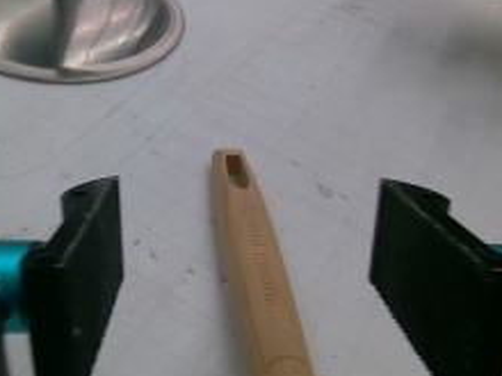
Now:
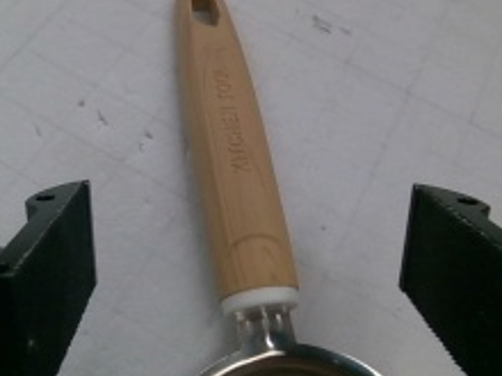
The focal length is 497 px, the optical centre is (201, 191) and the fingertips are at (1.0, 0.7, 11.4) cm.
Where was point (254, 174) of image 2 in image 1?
[282, 307]
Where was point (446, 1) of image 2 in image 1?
[419, 176]
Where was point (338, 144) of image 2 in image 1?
[343, 287]
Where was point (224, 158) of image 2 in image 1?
[259, 293]
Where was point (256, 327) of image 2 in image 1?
out of view
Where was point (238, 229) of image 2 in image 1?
[272, 350]
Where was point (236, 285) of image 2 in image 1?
out of view
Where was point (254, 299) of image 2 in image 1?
out of view
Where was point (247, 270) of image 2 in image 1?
out of view
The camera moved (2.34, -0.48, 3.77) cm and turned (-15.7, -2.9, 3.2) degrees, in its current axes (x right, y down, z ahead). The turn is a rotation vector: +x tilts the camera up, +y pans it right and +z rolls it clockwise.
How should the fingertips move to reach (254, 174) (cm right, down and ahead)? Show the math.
Same point in image 1: (282, 307)
Lens distortion: small
Corrected for the turn = (282, 307) rotated by (15.7, 2.9, -3.2) degrees = (308, 164)
Parallax in x = 308 - 254 = 54 px
Pixels from centre = 308 - 201 = 107 px
Depth = (focal length · move right - pixels from centre · move ahead) / parallax = (497 · 2.34 - 107 · 3.77) / 54 = (1162.98 - 403.39) / 54 = 759.59 / 54 = 14.1 cm
Right of the camera = (x - centre x) · depth / focal length = (254 - 201) · 14.1 / 497 = 1.5 cm
Down from the camera = (y - centre y) · depth / focal length = (174 - 191) · 14.1 / 497 = -0.5 cm
Offset = (right, down, depth) - fingertips = (1.5, -0.5, 14.1) - (1.0, 0.7, 11.4) = (0.5, -1.2, 2.7) cm
Between the fingers? no
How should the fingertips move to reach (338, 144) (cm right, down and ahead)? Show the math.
Same point in image 1: (343, 287)
Lens distortion: small
Corrected for the turn = (343, 287) rotated by (15.7, 2.9, -3.2) degrees = (370, 141)
Parallax in x = 370 - 338 = 32 px
Pixels from centre = 370 - 201 = 169 px
Depth = (focal length · move right - pixels from centre · move ahead) / parallax = (497 · 2.34 - 169 · 3.77) / 32 = (1162.98 - 637.13) / 32 = 525.85 / 32 = 16.4 cm
Right of the camera = (x - centre x) · depth / focal length = (338 - 201) · 16.4 / 497 = 4.5 cm
Down from the camera = (y - centre y) · depth / focal length = (144 - 191) · 16.4 / 497 = -1.6 cm
Offset = (right, down, depth) - fingertips = (4.5, -1.6, 16.4) - (1.0, 0.7, 11.4) = (3.5, -2.3, 5.0) cm
Between the fingers? no
